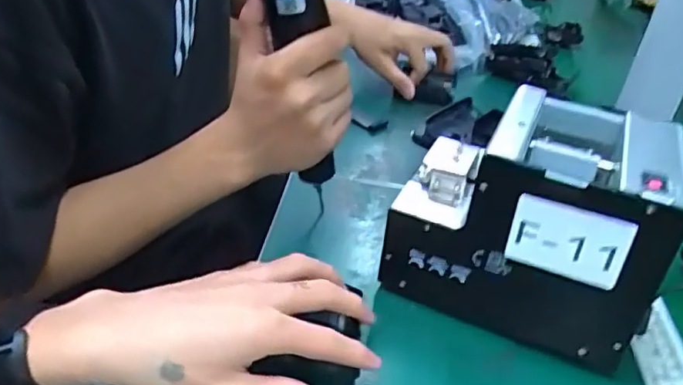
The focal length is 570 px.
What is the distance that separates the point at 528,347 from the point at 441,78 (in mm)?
420

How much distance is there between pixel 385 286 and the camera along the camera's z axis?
0.454m

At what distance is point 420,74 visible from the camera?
734 millimetres

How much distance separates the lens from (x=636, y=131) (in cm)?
40.6

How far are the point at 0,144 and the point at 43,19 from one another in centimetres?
8.4

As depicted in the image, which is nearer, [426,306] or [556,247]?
[556,247]

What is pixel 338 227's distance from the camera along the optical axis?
0.513m

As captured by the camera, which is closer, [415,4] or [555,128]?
[555,128]

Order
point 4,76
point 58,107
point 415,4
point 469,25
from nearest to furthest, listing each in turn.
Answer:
point 4,76
point 58,107
point 469,25
point 415,4

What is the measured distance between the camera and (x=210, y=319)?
12.85 inches

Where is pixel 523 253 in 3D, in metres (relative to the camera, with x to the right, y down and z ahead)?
(0.122, 0.041, 0.383)

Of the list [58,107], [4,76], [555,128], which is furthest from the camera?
[555,128]

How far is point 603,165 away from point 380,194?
0.219m

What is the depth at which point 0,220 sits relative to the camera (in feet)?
1.260

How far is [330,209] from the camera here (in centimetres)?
53.2

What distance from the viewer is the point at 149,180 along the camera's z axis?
0.452 metres

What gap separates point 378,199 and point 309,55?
194mm

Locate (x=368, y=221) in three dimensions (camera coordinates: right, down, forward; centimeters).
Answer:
(2.4, 2.6, 52.2)

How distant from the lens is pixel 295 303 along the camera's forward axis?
0.359 metres

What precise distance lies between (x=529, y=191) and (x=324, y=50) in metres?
0.168

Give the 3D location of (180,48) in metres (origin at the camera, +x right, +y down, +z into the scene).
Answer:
(-0.154, -0.137, 0.545)

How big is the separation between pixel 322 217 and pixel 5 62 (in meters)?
0.277

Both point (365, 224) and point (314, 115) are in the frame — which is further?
point (365, 224)
